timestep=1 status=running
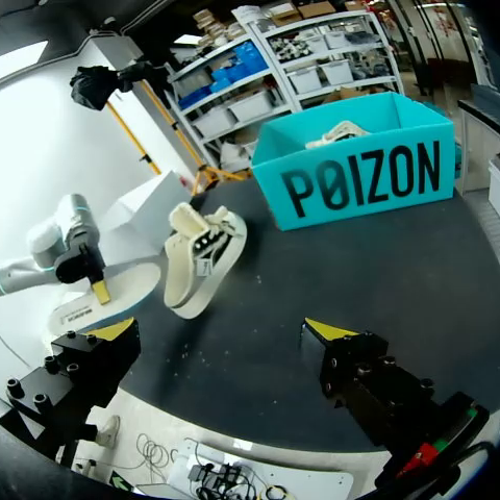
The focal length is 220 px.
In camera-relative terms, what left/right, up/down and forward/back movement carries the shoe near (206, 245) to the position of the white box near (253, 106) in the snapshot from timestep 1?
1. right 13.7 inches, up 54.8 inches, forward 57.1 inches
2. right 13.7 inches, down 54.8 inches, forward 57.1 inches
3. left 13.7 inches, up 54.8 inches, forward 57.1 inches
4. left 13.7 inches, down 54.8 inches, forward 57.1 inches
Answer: 1
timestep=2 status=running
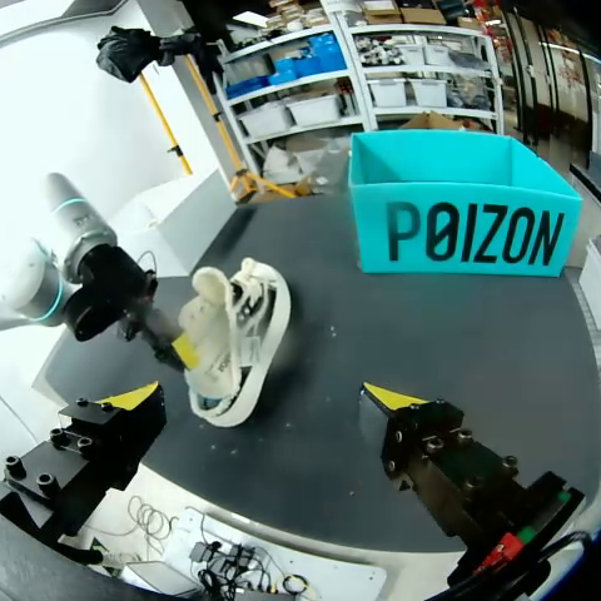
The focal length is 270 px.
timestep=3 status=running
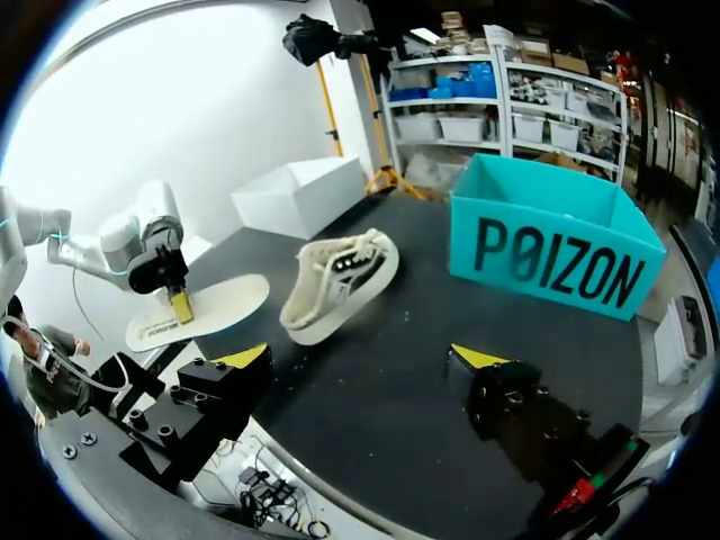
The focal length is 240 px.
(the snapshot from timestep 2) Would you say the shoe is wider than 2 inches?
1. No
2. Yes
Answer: 2
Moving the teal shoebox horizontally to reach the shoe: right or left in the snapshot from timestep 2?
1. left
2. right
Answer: 1
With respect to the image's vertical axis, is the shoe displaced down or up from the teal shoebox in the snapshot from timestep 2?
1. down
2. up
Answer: 1
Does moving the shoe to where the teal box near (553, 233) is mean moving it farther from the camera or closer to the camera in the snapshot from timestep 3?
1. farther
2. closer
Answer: 2
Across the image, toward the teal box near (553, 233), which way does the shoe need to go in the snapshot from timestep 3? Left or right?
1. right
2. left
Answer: 1
